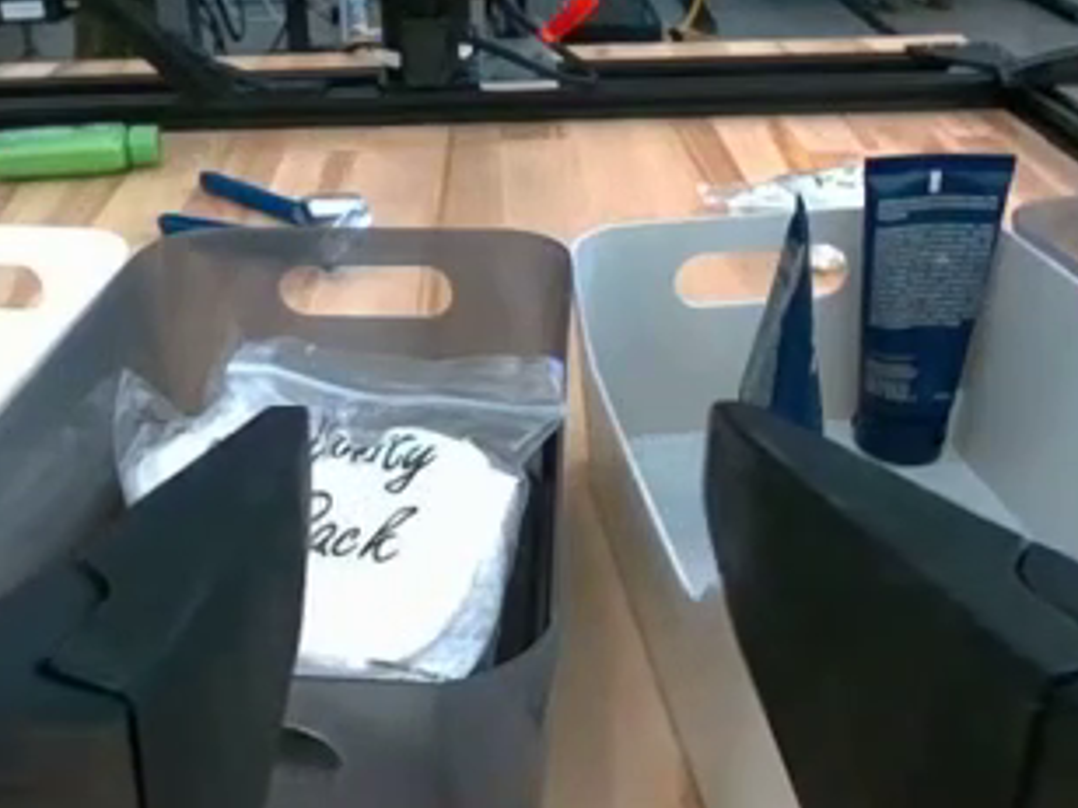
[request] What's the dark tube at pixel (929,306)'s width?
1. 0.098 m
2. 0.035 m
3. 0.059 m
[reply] 2
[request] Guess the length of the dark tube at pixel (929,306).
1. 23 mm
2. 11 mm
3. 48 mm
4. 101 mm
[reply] 4
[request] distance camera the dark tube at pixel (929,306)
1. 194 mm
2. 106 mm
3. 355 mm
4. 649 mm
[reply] 3
